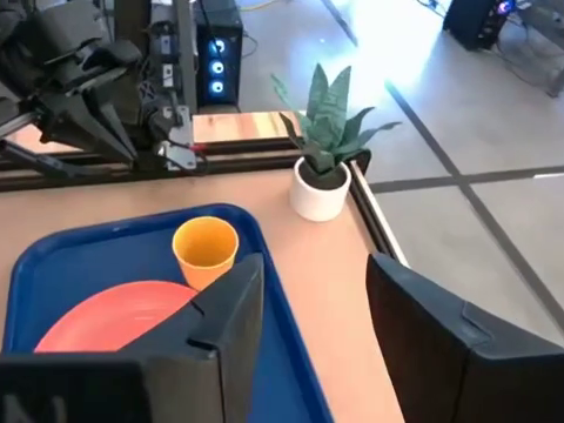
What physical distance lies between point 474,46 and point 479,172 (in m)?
1.711

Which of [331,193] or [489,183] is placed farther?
[489,183]

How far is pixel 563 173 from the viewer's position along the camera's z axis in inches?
89.00

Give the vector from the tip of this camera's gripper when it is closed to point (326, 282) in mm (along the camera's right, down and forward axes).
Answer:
(59, 97, 507)

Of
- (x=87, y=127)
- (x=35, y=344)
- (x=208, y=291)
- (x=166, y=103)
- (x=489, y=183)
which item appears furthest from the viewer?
(x=489, y=183)

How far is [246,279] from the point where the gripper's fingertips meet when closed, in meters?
0.031

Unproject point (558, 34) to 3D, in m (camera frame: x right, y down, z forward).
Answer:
(2.196, -1.401, 2.946)

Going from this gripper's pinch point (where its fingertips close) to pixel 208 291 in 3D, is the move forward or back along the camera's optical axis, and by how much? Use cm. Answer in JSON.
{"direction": "back", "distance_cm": 3.0}

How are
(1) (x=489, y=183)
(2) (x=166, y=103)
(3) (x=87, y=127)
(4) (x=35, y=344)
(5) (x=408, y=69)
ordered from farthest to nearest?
(5) (x=408, y=69) → (1) (x=489, y=183) → (2) (x=166, y=103) → (4) (x=35, y=344) → (3) (x=87, y=127)

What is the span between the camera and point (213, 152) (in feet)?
2.477

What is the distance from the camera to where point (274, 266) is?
60.7 centimetres

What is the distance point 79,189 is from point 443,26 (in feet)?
12.302

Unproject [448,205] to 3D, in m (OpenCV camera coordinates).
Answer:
(0.877, -0.034, 1.990)

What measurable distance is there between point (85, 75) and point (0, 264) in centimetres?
38.7

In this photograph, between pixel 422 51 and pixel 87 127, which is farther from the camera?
pixel 422 51

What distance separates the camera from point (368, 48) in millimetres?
3053

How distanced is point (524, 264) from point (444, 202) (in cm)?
47.4

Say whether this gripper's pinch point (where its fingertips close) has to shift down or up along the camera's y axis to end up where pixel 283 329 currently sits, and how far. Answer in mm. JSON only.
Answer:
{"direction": "down", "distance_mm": 147}

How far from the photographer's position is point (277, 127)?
0.835m

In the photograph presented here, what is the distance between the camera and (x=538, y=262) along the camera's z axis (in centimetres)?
179.8

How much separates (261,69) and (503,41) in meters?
2.268

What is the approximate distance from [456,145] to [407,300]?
100.45 inches

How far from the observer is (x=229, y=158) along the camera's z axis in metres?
0.757

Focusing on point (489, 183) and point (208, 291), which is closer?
point (208, 291)

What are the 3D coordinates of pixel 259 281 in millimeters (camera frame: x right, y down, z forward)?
(-5, 16, 90)

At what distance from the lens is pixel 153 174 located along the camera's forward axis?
705mm

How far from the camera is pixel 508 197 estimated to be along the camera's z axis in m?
2.068
